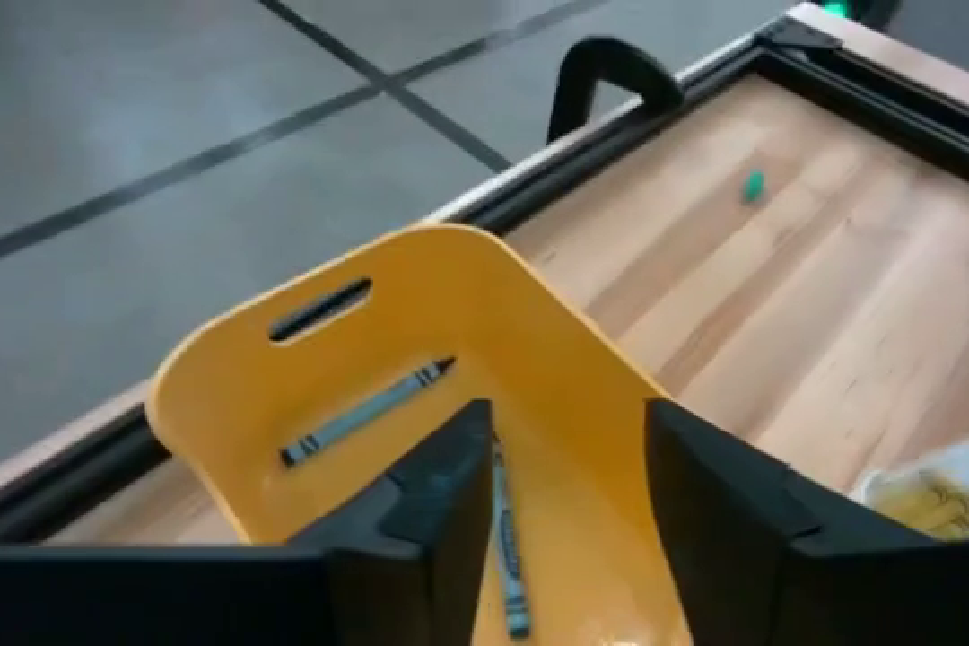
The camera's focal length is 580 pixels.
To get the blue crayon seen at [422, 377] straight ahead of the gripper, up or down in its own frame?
down

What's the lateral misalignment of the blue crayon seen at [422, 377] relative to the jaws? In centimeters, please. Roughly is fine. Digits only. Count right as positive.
-6

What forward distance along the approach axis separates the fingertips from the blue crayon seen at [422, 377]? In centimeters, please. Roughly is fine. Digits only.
16

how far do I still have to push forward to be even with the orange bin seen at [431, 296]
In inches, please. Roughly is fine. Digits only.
6

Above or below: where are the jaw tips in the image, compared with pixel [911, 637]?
above

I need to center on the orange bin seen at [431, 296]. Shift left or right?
left

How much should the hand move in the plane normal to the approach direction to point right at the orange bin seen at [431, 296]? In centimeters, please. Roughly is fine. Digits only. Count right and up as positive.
-5, -2

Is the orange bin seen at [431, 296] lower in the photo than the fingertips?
no

